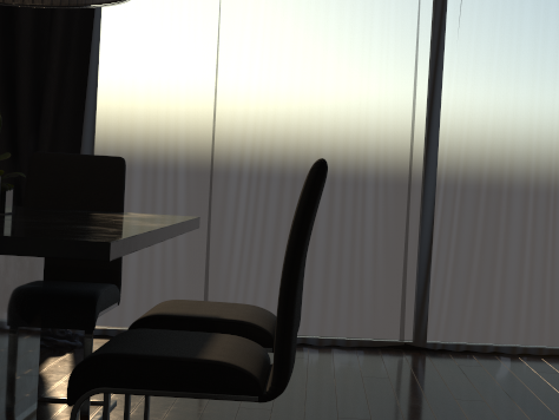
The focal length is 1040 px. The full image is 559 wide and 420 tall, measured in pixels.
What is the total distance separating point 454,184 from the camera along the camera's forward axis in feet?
18.8

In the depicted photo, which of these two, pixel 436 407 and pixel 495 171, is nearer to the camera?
pixel 436 407

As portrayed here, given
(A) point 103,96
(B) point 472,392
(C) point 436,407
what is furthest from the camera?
(A) point 103,96

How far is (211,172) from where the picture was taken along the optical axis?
567 centimetres

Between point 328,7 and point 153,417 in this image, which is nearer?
point 153,417

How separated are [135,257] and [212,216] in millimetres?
478

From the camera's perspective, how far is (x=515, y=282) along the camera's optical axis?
5773 millimetres

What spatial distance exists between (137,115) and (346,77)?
1.16 metres

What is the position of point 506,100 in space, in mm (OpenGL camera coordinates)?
(1268, 609, -5744)

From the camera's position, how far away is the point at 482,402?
14.6ft

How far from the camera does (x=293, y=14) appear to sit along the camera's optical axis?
5643 millimetres

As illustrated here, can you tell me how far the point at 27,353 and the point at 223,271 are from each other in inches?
96.8

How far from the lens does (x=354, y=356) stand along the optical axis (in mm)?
5478

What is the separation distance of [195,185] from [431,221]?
1313 mm

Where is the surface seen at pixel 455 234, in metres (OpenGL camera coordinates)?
(0.99, -0.14, -5.80)

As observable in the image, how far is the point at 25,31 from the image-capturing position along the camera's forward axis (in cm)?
540

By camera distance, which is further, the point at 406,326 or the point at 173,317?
the point at 406,326

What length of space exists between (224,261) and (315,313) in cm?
58

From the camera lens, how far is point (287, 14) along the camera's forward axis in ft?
18.7

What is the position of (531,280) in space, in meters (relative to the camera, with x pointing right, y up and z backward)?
(1.43, -0.40, -5.83)

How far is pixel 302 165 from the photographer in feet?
18.7

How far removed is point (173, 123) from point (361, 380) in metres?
1.77

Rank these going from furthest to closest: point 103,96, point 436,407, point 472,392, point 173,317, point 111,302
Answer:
point 103,96, point 472,392, point 436,407, point 111,302, point 173,317
